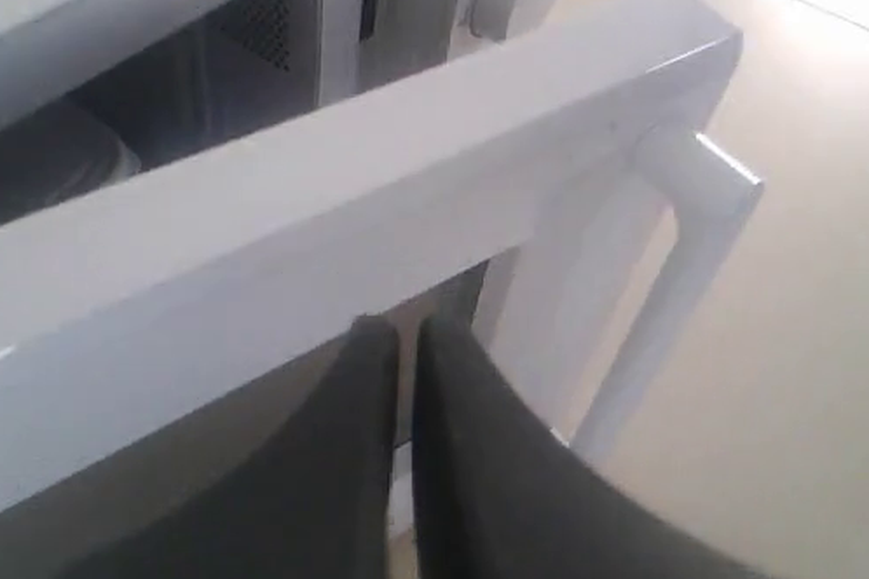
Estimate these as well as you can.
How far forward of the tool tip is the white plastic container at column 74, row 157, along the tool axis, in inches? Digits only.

8.9

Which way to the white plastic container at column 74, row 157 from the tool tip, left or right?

left

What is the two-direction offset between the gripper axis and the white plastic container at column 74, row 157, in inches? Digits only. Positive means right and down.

[-5.5, 1.6]

